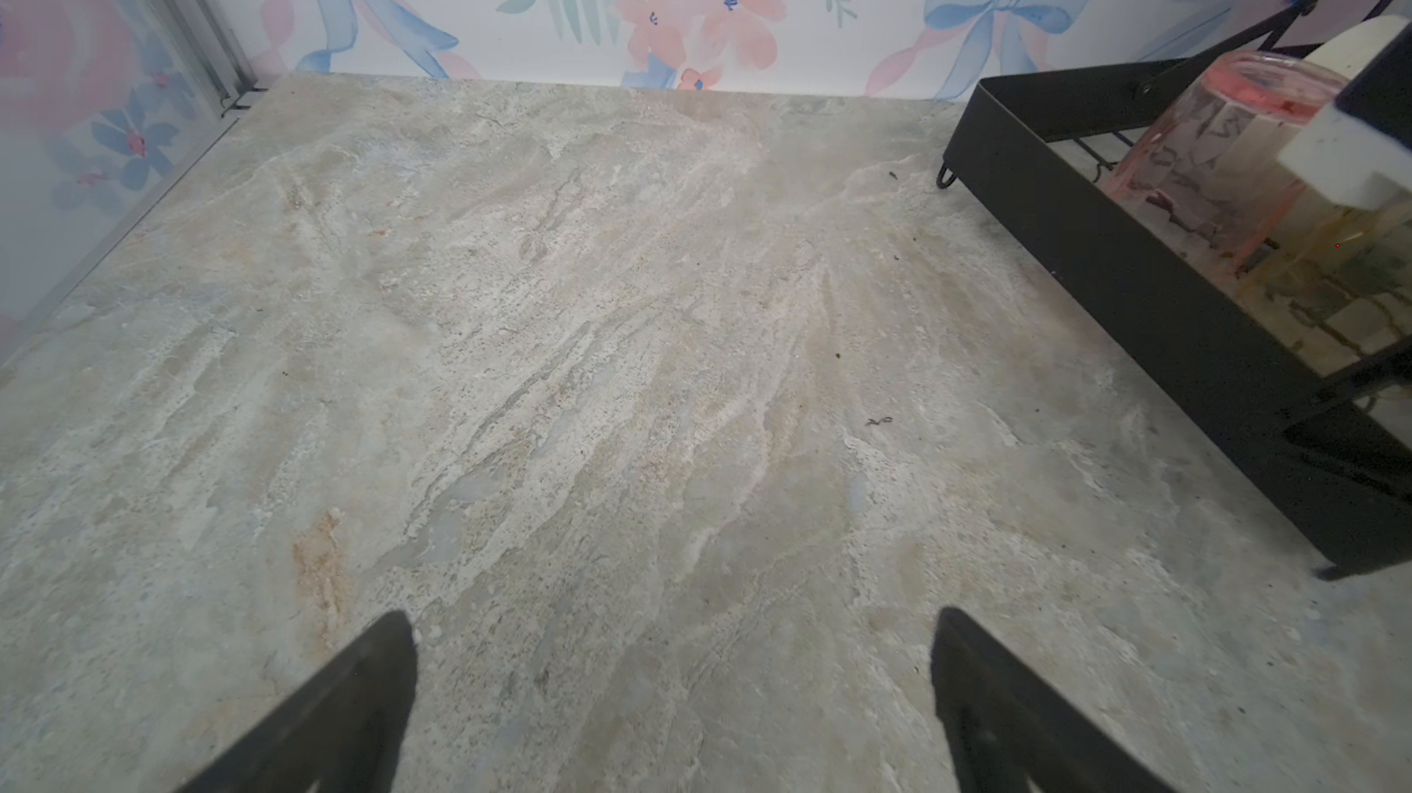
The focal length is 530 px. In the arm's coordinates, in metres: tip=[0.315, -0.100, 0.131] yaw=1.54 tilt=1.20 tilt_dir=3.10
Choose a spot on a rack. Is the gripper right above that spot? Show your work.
Rack: pixel (1113, 279)
Going straight down, the gripper lands at: (656, 741)
Offset right in the picture: about 0.236 m
Offset up in the picture: about 0.177 m
Picture right, in the arm's axes = (cos(yaw), sin(yaw)) = (cos(1.54), sin(1.54)) = (0.031, 1.000)
Picture up, in the arm's axes = (-sin(yaw), cos(yaw)) = (-1.000, 0.031)
Move = offset right * picture right + offset up * picture up = 0.236 * (0.031, 1.000) + 0.177 * (-1.000, 0.031) = (-0.170, 0.241) m
New position = tip + move = (0.315, -0.100) + (-0.170, 0.241) = (0.145, 0.141) m
Distance to move = sqrt((-0.170)^2 + 0.241^2) = 0.295 m
Lined up (within 0.02 m)? 0.295 >= 0.02, so no
